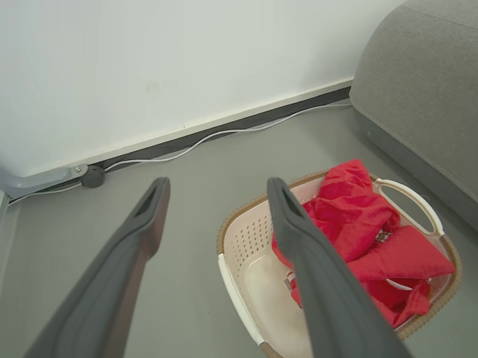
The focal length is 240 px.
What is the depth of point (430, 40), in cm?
35.5
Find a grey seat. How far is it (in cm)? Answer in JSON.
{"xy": [450, 110], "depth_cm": 34.9}
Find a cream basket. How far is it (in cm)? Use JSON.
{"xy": [240, 239], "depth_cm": 37.2}
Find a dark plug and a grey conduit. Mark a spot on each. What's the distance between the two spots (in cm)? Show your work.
Dark plug: at (93, 177), depth ≈ 58.5 cm
Grey conduit: at (16, 182), depth ≈ 53.6 cm
Offset across the image ≈ 15.6 cm
Depth offset = 58.5 - 53.6 = 4.9 cm
Distance = √(offset across the image² + depth offset²) = √(15.6² + 4.9²) = 16.4 cm
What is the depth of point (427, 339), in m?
0.323
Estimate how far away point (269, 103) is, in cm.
64.8
